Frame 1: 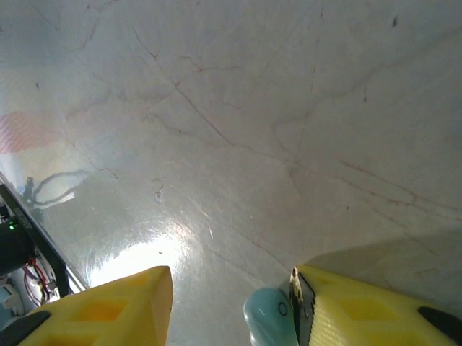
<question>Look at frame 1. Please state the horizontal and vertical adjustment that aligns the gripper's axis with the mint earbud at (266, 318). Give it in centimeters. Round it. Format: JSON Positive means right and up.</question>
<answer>{"right_cm": 1, "up_cm": -1}</answer>
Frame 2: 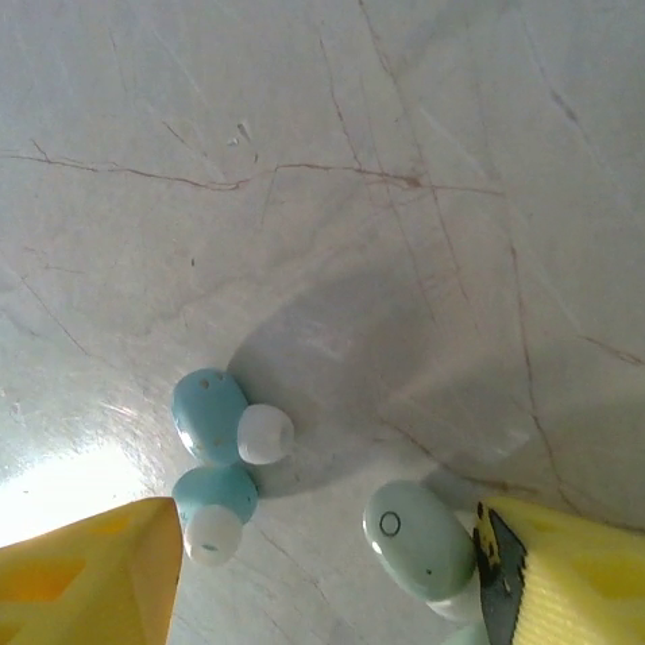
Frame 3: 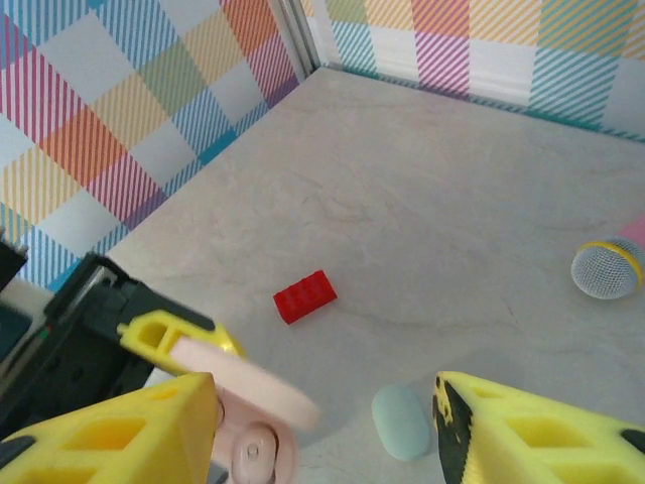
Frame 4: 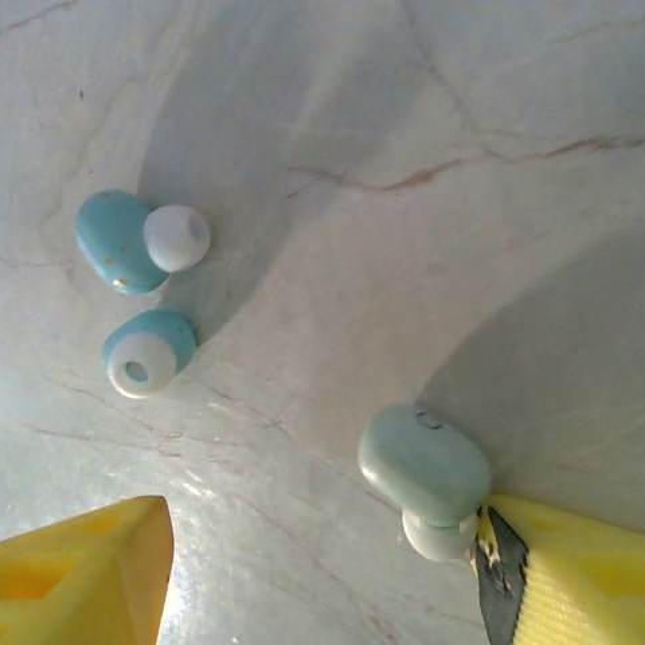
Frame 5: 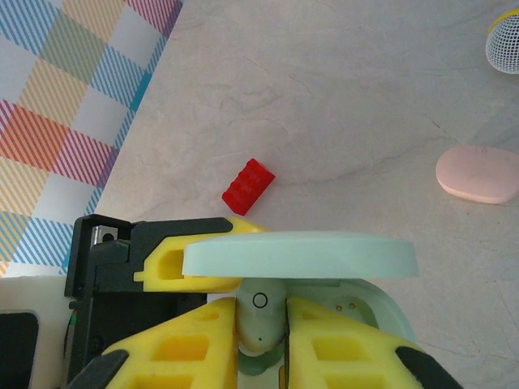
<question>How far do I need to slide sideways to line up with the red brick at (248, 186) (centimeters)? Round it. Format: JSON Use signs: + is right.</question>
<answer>{"right_cm": -1}</answer>
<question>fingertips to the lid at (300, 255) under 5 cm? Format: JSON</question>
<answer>{"answer": true}</answer>
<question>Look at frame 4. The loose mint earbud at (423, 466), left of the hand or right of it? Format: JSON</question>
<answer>{"answer": "right"}</answer>
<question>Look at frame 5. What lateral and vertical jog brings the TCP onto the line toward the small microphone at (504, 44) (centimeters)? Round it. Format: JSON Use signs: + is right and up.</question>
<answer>{"right_cm": 19, "up_cm": 7}</answer>
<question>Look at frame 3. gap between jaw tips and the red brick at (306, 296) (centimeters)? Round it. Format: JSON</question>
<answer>{"answer_cm": 34}</answer>
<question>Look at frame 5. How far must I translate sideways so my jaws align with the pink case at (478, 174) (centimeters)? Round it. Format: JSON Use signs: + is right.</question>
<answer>{"right_cm": 17}</answer>
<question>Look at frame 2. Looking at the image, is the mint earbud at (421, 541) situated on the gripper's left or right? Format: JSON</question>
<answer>{"answer": "right"}</answer>
